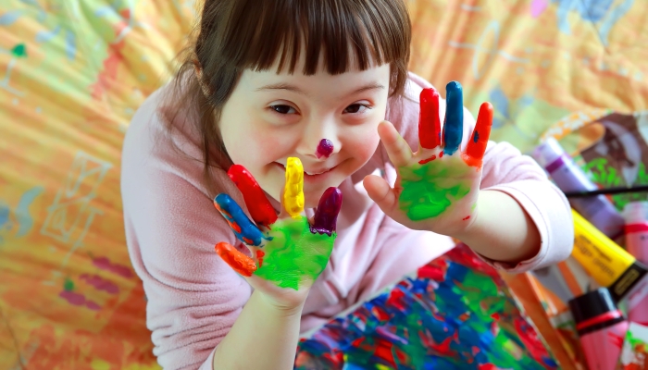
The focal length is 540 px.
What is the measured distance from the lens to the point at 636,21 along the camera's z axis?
1.23 metres

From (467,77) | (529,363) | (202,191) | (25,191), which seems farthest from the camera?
(467,77)

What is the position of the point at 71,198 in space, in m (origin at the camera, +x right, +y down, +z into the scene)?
(-0.47, 0.02, 0.99)

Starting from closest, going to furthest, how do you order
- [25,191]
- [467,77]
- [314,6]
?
[314,6], [25,191], [467,77]

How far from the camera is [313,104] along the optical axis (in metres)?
0.53

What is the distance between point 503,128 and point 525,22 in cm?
28

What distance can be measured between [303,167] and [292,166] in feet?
0.18

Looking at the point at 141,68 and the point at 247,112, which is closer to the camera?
the point at 247,112

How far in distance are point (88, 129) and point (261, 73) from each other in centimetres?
66

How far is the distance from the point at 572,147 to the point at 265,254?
2.81 feet

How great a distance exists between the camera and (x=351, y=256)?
92cm

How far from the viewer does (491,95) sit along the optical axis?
1174mm

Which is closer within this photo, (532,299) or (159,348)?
(159,348)

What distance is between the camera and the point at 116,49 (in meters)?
1.12

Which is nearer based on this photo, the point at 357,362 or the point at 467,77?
the point at 357,362

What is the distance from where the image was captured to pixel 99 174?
1025 millimetres

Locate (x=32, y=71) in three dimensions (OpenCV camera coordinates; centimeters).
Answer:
(-58, -23, 107)

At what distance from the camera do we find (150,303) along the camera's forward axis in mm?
768

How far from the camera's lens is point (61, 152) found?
102 cm

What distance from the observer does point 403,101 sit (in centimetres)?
79

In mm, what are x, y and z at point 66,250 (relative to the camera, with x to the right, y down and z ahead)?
(-461, 117, 958)

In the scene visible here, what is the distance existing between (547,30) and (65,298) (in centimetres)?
115

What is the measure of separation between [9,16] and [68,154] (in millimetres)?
338
